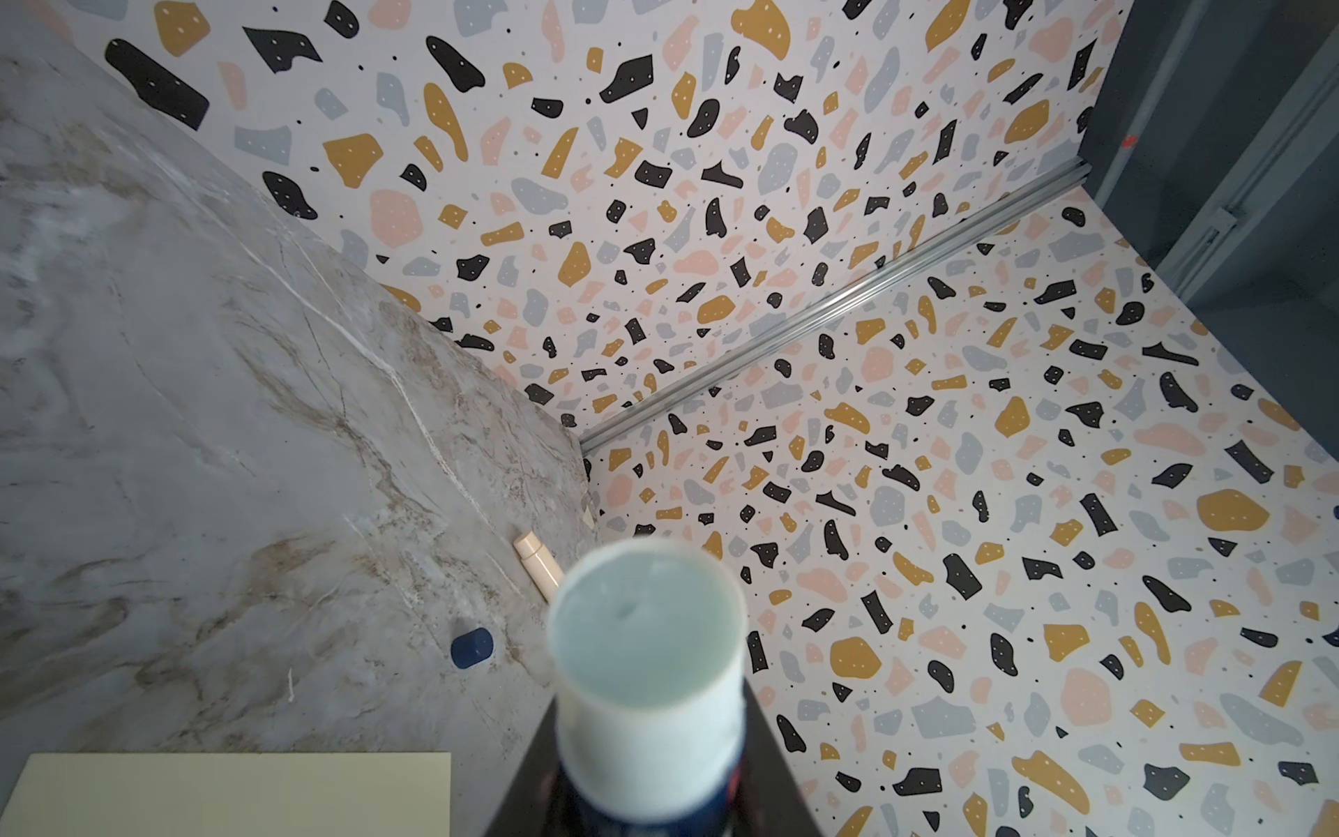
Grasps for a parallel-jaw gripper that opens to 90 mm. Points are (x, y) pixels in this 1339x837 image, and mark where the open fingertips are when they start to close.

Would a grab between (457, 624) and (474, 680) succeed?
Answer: Yes

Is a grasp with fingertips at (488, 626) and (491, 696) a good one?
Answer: No

